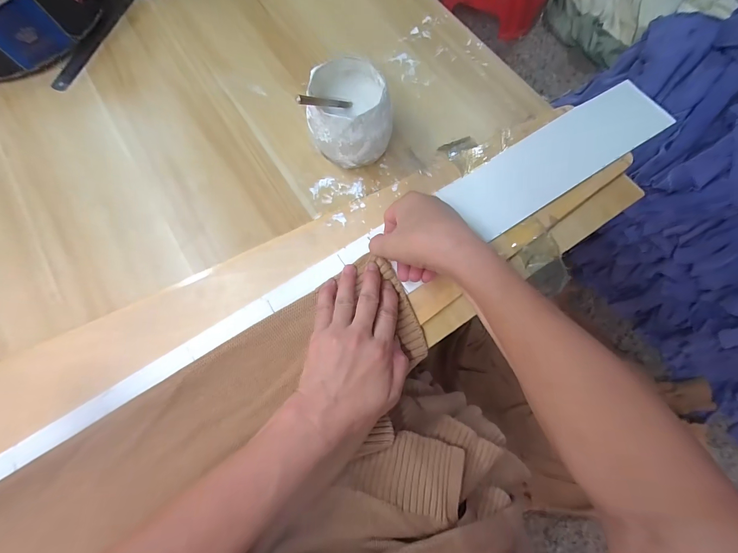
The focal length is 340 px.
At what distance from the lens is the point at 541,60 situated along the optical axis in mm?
1304

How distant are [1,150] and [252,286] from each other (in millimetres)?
381

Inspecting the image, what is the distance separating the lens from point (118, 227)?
1.280 ft

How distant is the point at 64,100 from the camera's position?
447 mm

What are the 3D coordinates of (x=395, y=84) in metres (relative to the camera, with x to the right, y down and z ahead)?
(0.034, -0.241, 0.426)

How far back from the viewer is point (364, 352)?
0.286 metres

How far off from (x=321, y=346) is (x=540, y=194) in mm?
282

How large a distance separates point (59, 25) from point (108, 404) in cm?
49.8

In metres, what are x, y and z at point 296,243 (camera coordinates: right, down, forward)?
(-0.080, -0.037, 0.372)

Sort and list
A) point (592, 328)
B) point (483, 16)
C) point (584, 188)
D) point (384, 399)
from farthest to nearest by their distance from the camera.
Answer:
1. point (483, 16)
2. point (592, 328)
3. point (584, 188)
4. point (384, 399)

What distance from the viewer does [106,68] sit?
0.460 metres

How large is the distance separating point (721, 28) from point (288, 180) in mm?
939

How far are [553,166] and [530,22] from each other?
1.323m

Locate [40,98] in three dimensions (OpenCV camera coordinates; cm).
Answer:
(-43.5, -23.6, 44.9)

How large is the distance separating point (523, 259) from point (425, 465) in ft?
0.753

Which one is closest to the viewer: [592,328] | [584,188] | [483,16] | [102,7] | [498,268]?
[498,268]

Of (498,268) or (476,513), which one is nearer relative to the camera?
(498,268)

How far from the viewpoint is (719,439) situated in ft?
3.007

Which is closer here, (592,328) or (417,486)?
(417,486)

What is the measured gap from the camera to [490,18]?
1311 millimetres

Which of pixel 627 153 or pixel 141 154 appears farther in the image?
pixel 141 154

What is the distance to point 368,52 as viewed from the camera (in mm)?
444

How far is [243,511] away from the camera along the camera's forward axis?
230 millimetres
